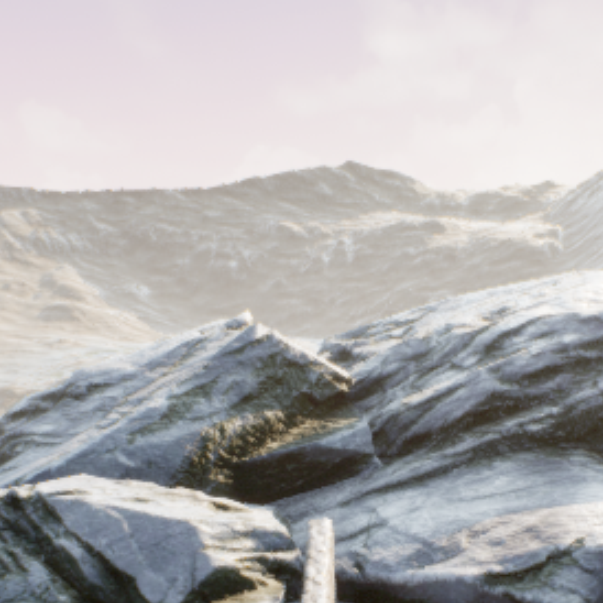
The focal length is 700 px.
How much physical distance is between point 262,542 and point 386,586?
7.51ft

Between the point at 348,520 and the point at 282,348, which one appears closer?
the point at 348,520

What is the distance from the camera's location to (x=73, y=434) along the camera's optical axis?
1732cm

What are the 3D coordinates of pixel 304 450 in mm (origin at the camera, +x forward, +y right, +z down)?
(16046, 95, 3501)

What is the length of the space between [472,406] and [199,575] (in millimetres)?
8043

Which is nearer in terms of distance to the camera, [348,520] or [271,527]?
[271,527]

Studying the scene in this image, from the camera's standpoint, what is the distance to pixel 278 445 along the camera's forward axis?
16.6 metres

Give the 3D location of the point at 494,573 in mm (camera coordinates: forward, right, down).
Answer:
(10440, 3090, 4367)

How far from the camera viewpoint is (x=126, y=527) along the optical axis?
11.2m

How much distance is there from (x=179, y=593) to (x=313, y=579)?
6.81 ft

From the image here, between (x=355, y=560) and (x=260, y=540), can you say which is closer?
(x=260, y=540)

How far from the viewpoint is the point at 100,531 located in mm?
11097

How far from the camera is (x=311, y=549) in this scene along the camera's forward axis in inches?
469

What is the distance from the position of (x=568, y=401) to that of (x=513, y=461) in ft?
6.84

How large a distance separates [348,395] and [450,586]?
363 inches

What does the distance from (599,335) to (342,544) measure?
8.59 metres

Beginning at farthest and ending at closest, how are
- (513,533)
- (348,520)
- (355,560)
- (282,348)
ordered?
(282,348) → (348,520) → (355,560) → (513,533)

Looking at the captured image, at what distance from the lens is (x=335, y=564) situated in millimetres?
12406

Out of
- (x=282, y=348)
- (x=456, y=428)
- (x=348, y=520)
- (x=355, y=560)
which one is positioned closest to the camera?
(x=355, y=560)

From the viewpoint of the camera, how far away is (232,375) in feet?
56.5

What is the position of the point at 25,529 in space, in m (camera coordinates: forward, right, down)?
(11.38, -4.40, 3.72)

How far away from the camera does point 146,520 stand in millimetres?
11285

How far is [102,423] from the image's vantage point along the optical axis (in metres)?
16.6
